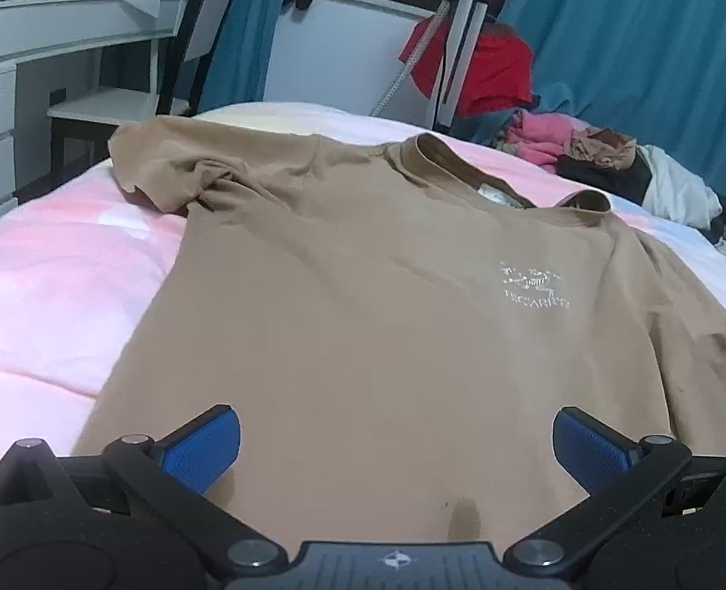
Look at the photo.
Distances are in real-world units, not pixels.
From the spot at (395, 490) to the spot at (345, 532) it is 3 centimeters.
As far as I can tell, the spot at (388, 299) is 33 centimeters from the camera.
Looking through the camera, the spot at (391, 368) is about 28 centimeters away.
The spot at (395, 490) has a depth from the camera of 21 centimeters.
The difference in camera distance, the spot at (324, 59) minus the spot at (345, 532), is 148 centimeters.
The spot at (428, 358) appears at a camera distance of 29 centimeters.
The spot at (324, 59) and the spot at (588, 82) sit about 97 centimeters from each other.
